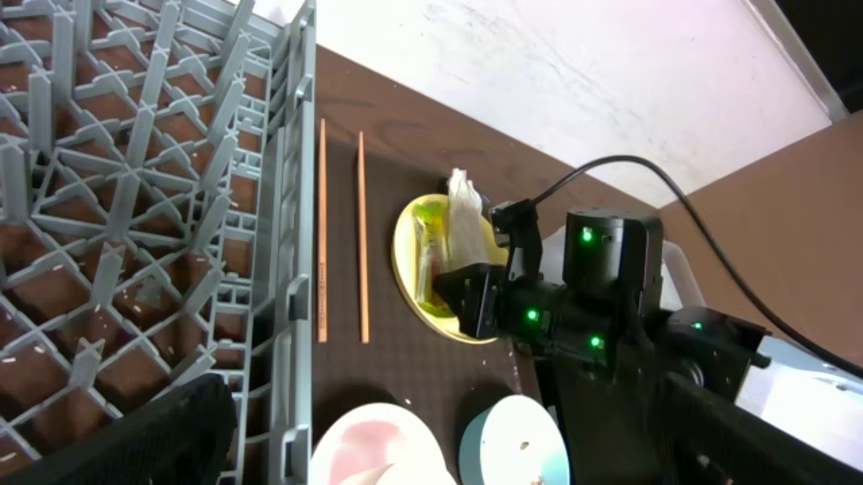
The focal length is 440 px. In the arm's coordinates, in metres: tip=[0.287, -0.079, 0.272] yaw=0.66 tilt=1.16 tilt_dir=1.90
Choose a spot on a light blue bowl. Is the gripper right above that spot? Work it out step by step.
Light blue bowl: at (510, 450)
Spot straight below the gripper: (168, 484)
Gap right in the image ≈ 0.307 m
Gap up in the image ≈ 0.050 m
Image right, in the arm's axes = (cos(yaw), sin(yaw)) = (cos(0.66), sin(0.66)) = (0.790, 0.613)
Image up, in the arm's axes = (-sin(yaw), cos(yaw)) = (-0.613, 0.790)
Move = gap right × image right + gap up × image up = 0.307 × (0.790, 0.613) + 0.050 × (-0.613, 0.790) = (0.212, 0.228) m
New position = tip + move = (0.287, -0.079) + (0.212, 0.228) = (0.499, 0.149) m
Length of the move = √(0.212² + 0.228²) = 0.311 m
Lined up (within 0.02 m)? 0.311 ≥ 0.02, so no
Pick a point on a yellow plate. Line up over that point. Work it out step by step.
Yellow plate: at (445, 325)
Spot straight below the gripper: (168, 484)
Gap right in the image ≈ 0.215 m
Gap up in the image ≈ 0.163 m
Image right, in the arm's axes = (cos(yaw), sin(yaw)) = (cos(0.66), sin(0.66)) = (0.790, 0.613)
Image up, in the arm's axes = (-sin(yaw), cos(yaw)) = (-0.613, 0.790)
Move = gap right × image right + gap up × image up = 0.215 × (0.790, 0.613) + 0.163 × (-0.613, 0.790) = (0.070, 0.261) m
New position = tip + move = (0.287, -0.079) + (0.070, 0.261) = (0.357, 0.182) m
Length of the move = √(0.070² + 0.261²) = 0.270 m
Lined up before the move (within 0.02 m)? 0.270 ≥ 0.02, so no
